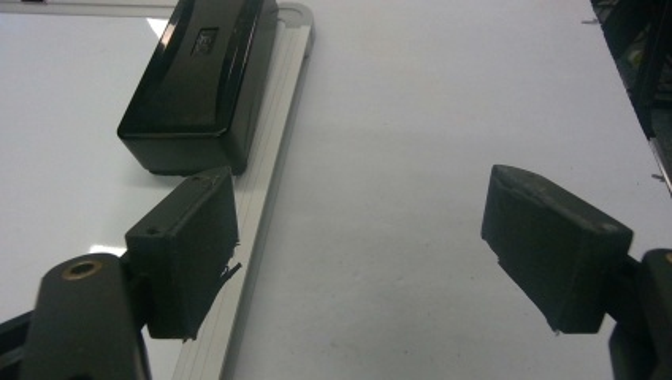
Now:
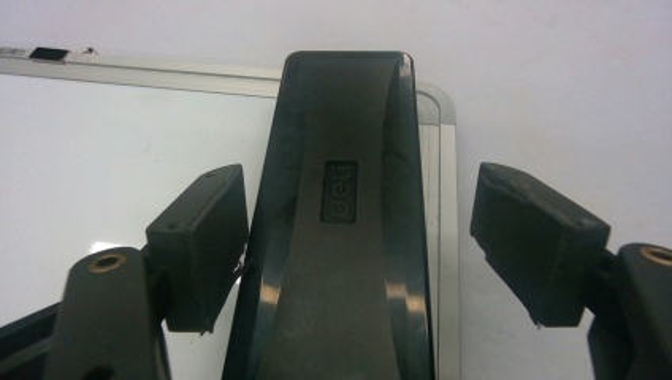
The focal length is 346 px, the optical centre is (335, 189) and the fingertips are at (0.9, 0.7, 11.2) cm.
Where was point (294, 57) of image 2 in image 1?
out of view
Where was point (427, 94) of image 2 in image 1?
[295, 9]
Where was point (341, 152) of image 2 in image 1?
[209, 24]
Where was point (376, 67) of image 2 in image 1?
out of view
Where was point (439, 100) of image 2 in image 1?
[302, 11]
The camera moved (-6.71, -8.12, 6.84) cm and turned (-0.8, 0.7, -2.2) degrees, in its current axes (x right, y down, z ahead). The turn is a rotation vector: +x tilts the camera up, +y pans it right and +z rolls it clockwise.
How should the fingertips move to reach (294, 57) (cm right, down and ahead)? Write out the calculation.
In image 1: out of view, so can't triangulate
Depth by eye ≈ 13.5 cm
Right of the camera = (x − centre x) × depth / focal length = (294 − 335) × 13.5 / 346 = -1.6 cm
Down from the camera = (y − centre y) × depth / focal length = (57 − 189) × 13.5 / 346 = -5.2 cm
Offset = (right, down, depth) − fingertips = (-1.6, -5.2, 13.5) − (0.9, 0.7, 11.2) = (-2.5, -5.9, 2.3) cm
Is that point where the fingertips would close? no
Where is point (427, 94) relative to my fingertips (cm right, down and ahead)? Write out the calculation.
In image 1: (295, 9)
Lens distortion: small
Corrected for the turn = (295, 9) rotated by (0.8, -0.7, 2.2) degrees = (297, 1)
Parallax in x = 297 − 427 = -130 px
Pixels from centre = 297 − 335 = -38 px
Depth = (focal length × move right − pixels from centre × move ahead) / parallax = (346 × (-6.71) − (-38) × 6.84) / (-130) = (-2321.66 − (-259.92)) / (-130) = -2061.74 / (-130) = 15.9 cm
Right of the camera = (x − centre x) × depth / focal length = (427 − 335) × 15.9 / 346 = 4.2 cm
Down from the camera = (y − centre y) × depth / focal length = (94 − 189) × 15.9 / 346 = -4.4 cm
Offset = (right, down, depth) − fingertips = (4.2, -4.4, 15.9) − (0.9, 0.7, 11.2) = (3.3, -5.1, 4.7) cm
Is that point where the fingertips would close? no
